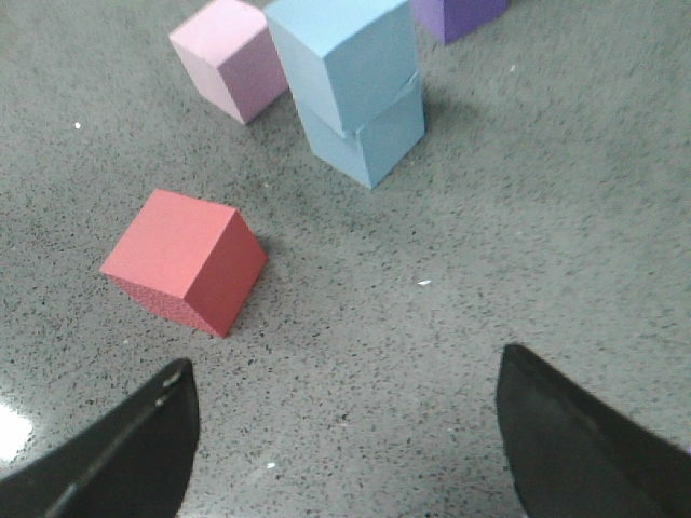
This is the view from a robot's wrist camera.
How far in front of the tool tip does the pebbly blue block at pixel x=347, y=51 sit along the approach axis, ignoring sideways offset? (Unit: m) Still 0.202 m.
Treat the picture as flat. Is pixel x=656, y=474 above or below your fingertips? Pixel x=656, y=474 appears below the fingertips in the picture.
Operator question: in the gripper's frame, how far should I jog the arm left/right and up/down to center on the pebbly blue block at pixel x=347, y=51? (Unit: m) Shift 0.002 m left and 0.069 m up.
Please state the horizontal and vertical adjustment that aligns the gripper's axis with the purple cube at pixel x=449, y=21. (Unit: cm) Shift 7.8 cm right and 8.9 cm up.
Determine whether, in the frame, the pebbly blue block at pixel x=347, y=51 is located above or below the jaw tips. The pebbly blue block at pixel x=347, y=51 appears above the jaw tips in the frame.
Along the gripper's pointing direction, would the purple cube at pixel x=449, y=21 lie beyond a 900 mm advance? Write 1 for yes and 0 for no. 0
